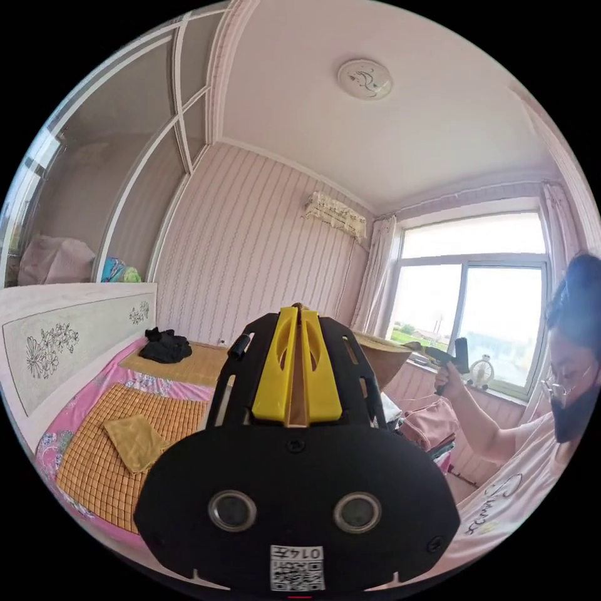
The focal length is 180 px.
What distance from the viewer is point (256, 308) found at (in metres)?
2.01

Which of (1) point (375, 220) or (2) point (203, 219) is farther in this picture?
(1) point (375, 220)

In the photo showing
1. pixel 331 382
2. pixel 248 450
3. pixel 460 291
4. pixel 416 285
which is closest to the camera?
pixel 248 450

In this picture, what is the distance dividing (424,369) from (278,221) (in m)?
2.30

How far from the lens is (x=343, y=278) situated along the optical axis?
242.9 cm

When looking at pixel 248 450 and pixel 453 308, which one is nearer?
pixel 248 450

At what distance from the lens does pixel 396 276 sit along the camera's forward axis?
232.8 centimetres

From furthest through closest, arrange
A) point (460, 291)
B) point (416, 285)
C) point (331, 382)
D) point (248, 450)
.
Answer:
point (416, 285)
point (460, 291)
point (331, 382)
point (248, 450)

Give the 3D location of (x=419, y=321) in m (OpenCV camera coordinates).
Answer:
(1.510, 0.195, 1.966)

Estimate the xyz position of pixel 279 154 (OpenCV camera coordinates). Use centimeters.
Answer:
(-27.7, -184.6, 165.9)

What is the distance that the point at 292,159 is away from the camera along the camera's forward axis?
1.75 m

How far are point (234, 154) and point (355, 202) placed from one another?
5.872ft

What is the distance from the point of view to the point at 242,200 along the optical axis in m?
1.69

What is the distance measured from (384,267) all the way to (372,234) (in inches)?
26.29

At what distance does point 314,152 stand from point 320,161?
0.523 feet

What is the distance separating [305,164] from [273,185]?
52.0cm

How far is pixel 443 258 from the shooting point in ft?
5.74

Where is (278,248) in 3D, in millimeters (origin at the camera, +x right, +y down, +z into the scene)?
(-273, -668, 1978)

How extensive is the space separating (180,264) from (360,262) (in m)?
2.36

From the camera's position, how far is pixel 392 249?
2.25m

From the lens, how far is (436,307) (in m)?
1.78

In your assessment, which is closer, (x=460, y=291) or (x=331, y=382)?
(x=331, y=382)

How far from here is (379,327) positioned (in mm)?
2386
